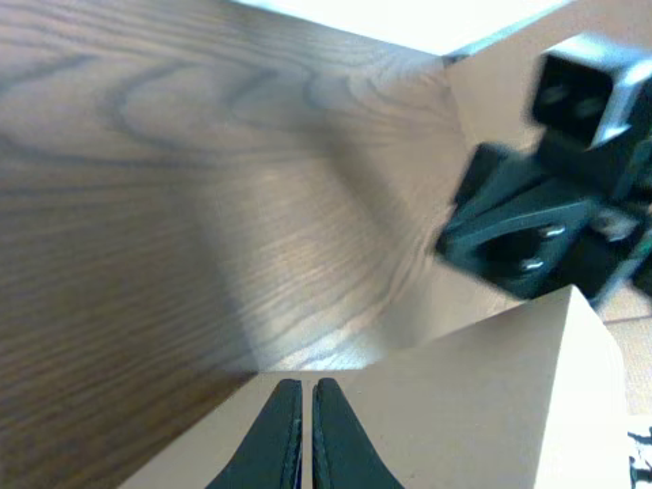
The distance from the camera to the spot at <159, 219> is 30 centimeters.
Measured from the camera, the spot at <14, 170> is 23 centimeters away.
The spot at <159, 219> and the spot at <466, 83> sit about 81 centimeters from each other.
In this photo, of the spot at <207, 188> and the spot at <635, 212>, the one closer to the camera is the spot at <635, 212>.
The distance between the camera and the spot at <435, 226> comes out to 73 centimeters.
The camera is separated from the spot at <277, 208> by 41 centimeters.
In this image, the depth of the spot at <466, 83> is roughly 93 centimeters.
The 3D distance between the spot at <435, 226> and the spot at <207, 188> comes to 47 centimeters.
